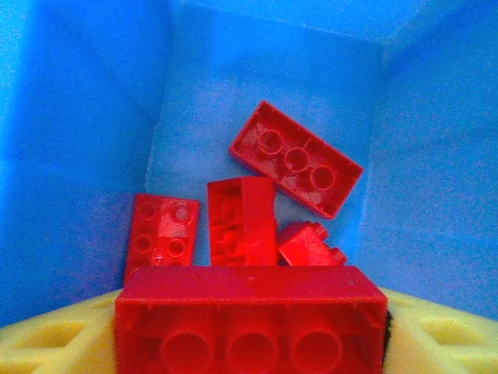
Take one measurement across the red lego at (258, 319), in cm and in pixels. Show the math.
Physical span: about 5.9 cm
Edges: (116, 319), (386, 319)
Span in pixels = 386 - 116 = 270 px
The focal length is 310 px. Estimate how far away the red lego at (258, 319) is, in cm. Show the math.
Distance from the camera = focal length * physical span / span in pixels = 310 * 5.9 / 270 = 6.8 cm
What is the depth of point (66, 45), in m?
0.08
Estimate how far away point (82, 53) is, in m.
0.09
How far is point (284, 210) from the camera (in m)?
0.17
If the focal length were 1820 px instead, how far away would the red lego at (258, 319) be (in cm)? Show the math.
Distance from the camera = focal length * physical span / span in pixels = 1820 * 5.9 / 270 = 39.8 cm
